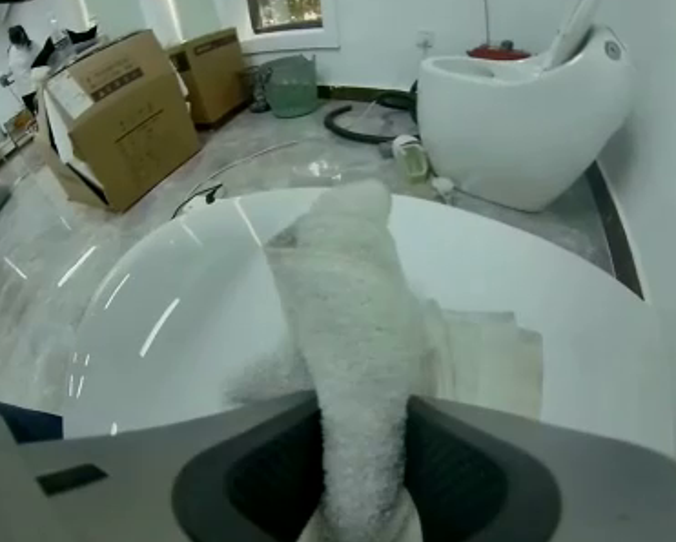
Check which of the spot at (188, 198) and the spot at (341, 31) is farther from the camera. -> spot at (341, 31)
Camera distance of the spot at (338, 135), in metres? -> 1.3
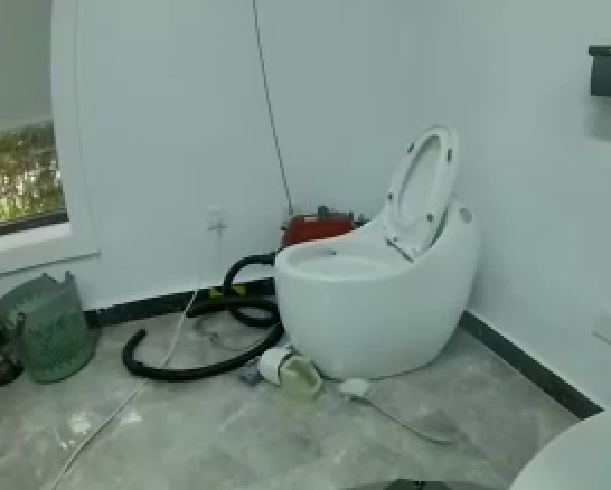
Check which of the spot at (325, 417) and the spot at (301, 231) is farther from the camera. -> spot at (301, 231)
Camera distance of the spot at (171, 151), in metres? -> 1.6
